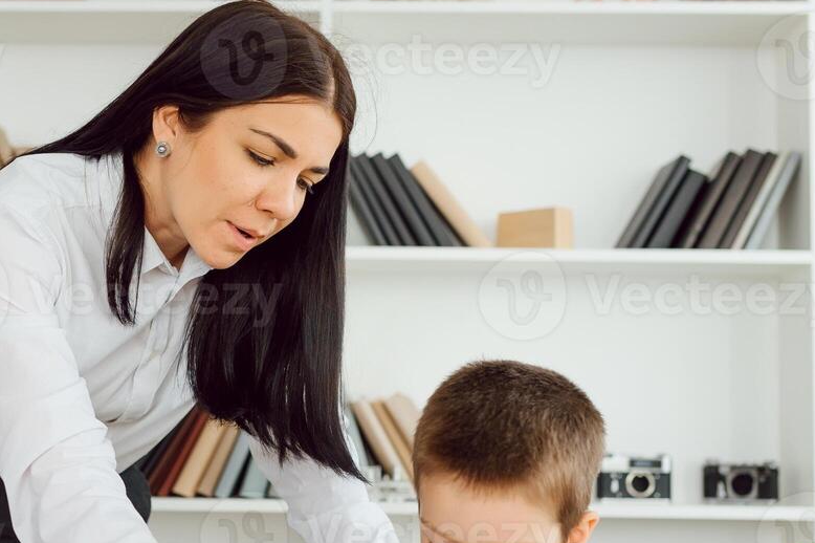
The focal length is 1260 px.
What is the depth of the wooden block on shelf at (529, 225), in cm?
290.0
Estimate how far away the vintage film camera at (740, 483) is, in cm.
295.3
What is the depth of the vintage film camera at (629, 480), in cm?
292.8
